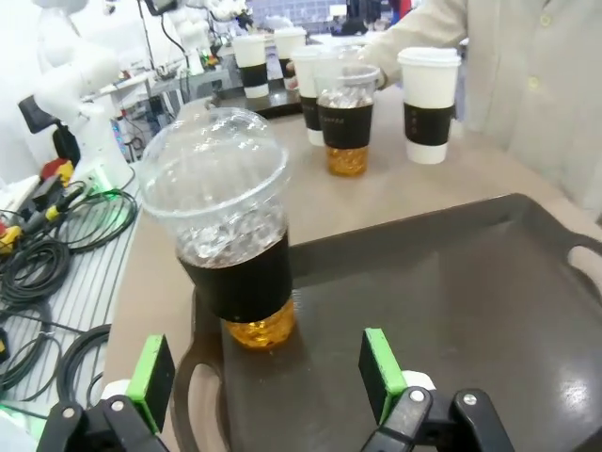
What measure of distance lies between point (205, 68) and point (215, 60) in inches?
8.84

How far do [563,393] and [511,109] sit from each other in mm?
499

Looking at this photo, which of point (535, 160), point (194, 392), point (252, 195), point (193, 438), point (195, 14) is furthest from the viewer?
point (195, 14)

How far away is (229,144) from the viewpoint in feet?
0.583

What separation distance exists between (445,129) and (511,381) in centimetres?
36.0

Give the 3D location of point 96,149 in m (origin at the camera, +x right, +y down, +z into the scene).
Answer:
(-0.551, -0.229, 0.780)

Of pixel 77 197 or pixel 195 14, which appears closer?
pixel 77 197

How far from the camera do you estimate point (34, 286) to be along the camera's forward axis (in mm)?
557

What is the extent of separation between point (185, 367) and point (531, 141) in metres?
0.616

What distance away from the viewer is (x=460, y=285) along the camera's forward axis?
293mm

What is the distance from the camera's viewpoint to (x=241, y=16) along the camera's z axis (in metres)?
2.224

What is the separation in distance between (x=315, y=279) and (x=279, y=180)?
0.159 metres

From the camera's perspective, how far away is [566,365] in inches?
8.03

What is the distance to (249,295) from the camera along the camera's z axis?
0.704 feet

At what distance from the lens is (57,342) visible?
46.1cm

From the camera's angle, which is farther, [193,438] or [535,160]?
[535,160]

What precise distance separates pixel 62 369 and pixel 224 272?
432 mm

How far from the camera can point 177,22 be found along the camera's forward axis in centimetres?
201.6

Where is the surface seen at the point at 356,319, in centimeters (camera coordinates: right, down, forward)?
(4.7, 7.3, 28.2)

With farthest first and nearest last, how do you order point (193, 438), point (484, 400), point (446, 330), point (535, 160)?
point (535, 160) > point (446, 330) > point (193, 438) > point (484, 400)

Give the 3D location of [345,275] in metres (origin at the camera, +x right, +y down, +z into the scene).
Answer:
(0.043, 0.039, 0.325)

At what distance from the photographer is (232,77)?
7.533 ft

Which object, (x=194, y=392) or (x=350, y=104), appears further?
(x=350, y=104)
